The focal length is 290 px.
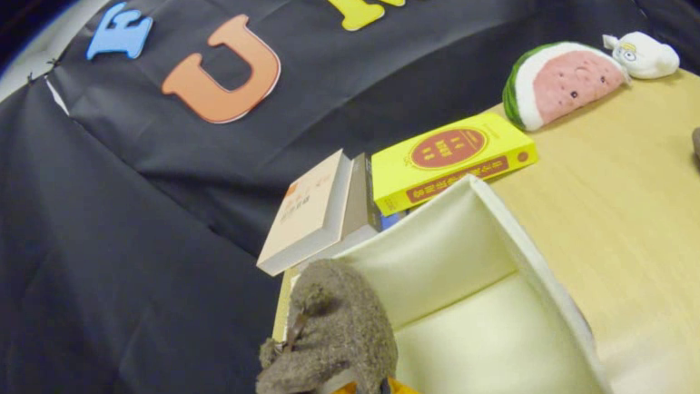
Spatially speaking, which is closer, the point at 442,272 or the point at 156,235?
the point at 442,272

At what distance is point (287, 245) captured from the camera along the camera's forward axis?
0.452 meters

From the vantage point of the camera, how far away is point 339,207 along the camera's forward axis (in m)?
0.475

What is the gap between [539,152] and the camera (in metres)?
0.395

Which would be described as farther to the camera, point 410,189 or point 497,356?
point 410,189

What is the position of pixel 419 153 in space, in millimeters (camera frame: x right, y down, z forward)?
(116, -89, 495)

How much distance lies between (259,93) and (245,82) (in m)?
0.061

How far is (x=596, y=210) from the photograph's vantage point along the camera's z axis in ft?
0.839

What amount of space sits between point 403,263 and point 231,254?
813 mm

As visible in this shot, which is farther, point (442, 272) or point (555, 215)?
point (555, 215)

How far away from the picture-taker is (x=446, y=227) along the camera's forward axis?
0.703 ft

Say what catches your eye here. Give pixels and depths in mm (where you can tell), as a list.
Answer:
- desk [682, 284]
- brown shoe [338, 332]
- yellow book [452, 159]: 434 mm
- watermelon cushion [564, 83]: 370 mm
- small white toy [644, 54]
- box [511, 329]: 217 mm

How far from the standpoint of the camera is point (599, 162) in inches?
11.77

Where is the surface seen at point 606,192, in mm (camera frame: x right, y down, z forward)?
(315, -29, 261)

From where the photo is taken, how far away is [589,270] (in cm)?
21.4

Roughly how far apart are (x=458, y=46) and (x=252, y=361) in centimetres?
121.1

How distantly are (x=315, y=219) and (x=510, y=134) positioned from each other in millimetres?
349

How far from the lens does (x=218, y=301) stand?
795 mm
